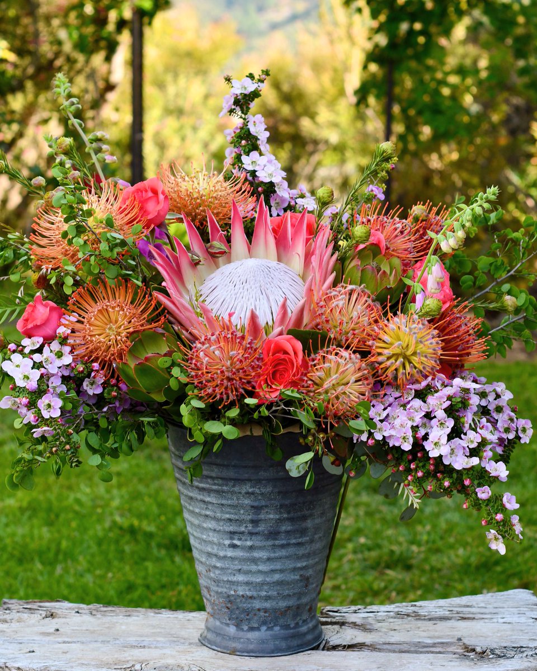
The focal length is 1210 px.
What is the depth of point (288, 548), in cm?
133.5
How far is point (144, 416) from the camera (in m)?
1.302
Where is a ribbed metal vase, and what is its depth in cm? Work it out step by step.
Position in the image: (257, 546)
Edge pixels: (241, 439), (273, 656)
Apparent span = √((273 - 241)² + (656 - 439)²) = 219 px
True span ≈ 24.4 cm
Distance from the camera = focal length · true span / apparent span = 1210 · 24.4 / 219 = 134.8 cm
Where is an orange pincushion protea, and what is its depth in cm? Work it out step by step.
Position in the image: (100, 208)
Edge pixels: (31, 249), (135, 201)
Apparent span = √((135 - 31)² + (249 - 201)²) = 115 px
True span ≈ 12.6 cm
Distance from the camera = focal length · true span / apparent span = 1210 · 12.6 / 115 = 132.6 cm
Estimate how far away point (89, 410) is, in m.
1.301
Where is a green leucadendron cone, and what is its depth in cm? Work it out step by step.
Position in the image: (151, 367)
Edge pixels: (151, 331), (151, 402)
Apparent span = 402 - 331 = 71 px
True span ≈ 7.3 cm
Distance from the camera = focal length · true span / apparent span = 1210 · 7.3 / 71 = 124.4 cm
